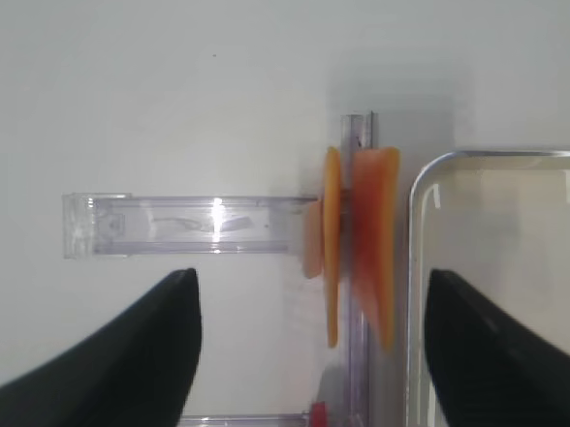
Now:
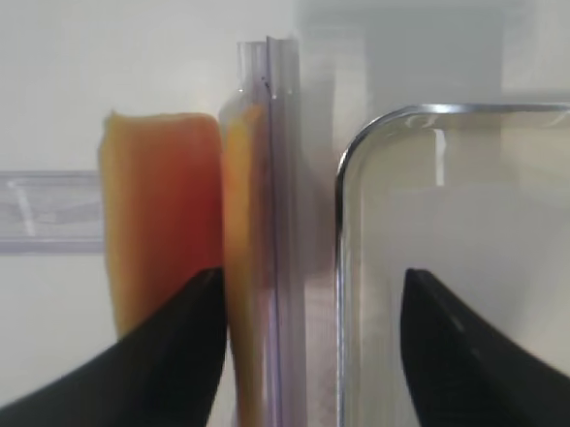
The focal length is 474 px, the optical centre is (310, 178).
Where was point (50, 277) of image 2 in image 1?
[204, 276]
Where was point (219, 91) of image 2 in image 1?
[328, 146]
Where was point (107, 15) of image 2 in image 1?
[259, 99]
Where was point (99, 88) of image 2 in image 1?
[250, 145]
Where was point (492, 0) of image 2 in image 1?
[501, 90]
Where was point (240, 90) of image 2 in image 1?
[343, 145]
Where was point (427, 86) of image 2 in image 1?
[462, 142]
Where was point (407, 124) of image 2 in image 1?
[451, 166]
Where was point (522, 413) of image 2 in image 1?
on the gripper
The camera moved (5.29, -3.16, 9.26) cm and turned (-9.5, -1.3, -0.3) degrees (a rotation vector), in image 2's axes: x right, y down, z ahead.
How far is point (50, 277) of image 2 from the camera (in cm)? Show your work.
Match in image 1: (204, 276)
Lens distortion: small
Corrected for the turn = (204, 276) rotated by (9.5, 1.3, 0.3) degrees = (217, 195)
Shift in x = 217 − 50 = 167 px
Pixels from centre = 217 − 310 = -93 px
Depth = (focal length × move right − pixels from centre × move ahead) ÷ shift = (474 × 5.29 − (-93) × 9.26) ÷ 167 = (2507.46 − (-861.18)) ÷ 167 = 3368.64 ÷ 167 = 20.2 cm
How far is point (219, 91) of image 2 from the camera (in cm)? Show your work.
Match in image 1: (328, 146)
Lens distortion: small
Corrected for the turn = (328, 146) rotated by (9.5, 1.3, 0.3) degrees = (340, 65)
Shift in x = 340 − 219 = 121 px
Pixels from centre = 340 − 310 = 30 px
Depth = (focal length × move right − pixels from centre × move ahead) ÷ shift = (474 × 5.29 − 30 × 9.26) ÷ 121 = (2507.46 − 277.8) ÷ 121 = 2229.66 ÷ 121 = 18.4 cm
